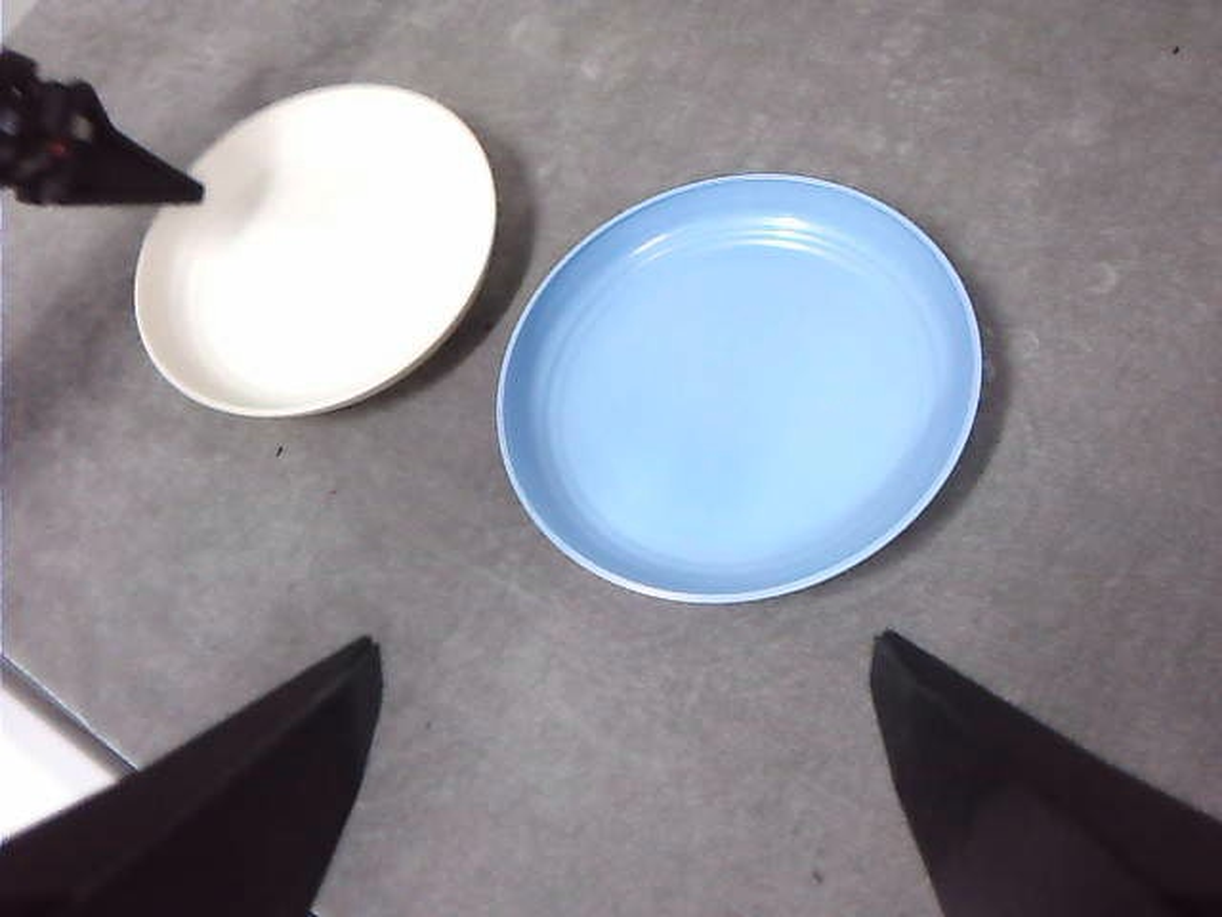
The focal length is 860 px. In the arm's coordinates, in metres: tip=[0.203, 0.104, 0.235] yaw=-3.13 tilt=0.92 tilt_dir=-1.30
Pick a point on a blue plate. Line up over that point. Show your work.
Blue plate: pixel (739, 392)
Going straight down, the gripper lands at: (816, 826)
Error right in the picture: about -0.014 m
Error up in the picture: about 0.172 m
Picture right, in the arm's axes = (cos(yaw), sin(yaw)) = (cos(-3.13), sin(-3.13)) = (-1.000, -0.012)
Picture up, in the arm's axes = (-sin(yaw), cos(yaw)) = (0.012, -1.000)
Move = error right * picture right + error up * picture up = -0.014 * (-1.000, -0.012) + 0.172 * (0.012, -1.000) = (0.016, -0.172) m
New position = tip + move = (0.203, 0.104) + (0.016, -0.172) = (0.219, -0.068) m
Length of the move = sqrt(0.016^2 + (-0.172)^2) = 0.173 m
Lined up before moving (within 0.02 m)? 0.173 >= 0.02, so no
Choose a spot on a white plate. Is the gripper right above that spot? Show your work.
White plate: pixel (329, 258)
Going straight down, the gripper lands at: (816, 826)
Error right in the picture: about -0.232 m
Error up in the picture: about 0.289 m
Picture right, in the arm's axes = (cos(yaw), sin(yaw)) = (cos(-3.13), sin(-3.13)) = (-1.000, -0.012)
Picture up, in the arm's axes = (-sin(yaw), cos(yaw)) = (0.012, -1.000)
Move = error right * picture right + error up * picture up = -0.232 * (-1.000, -0.012) + 0.289 * (0.012, -1.000) = (0.235, -0.286) m
New position = tip + move = (0.203, 0.104) + (0.235, -0.286) = (0.438, -0.182) m
Length of the move = sqrt(0.235^2 + (-0.286)^2) = 0.370 m
Lined up (within 0.02 m)? 0.370 >= 0.02, so no
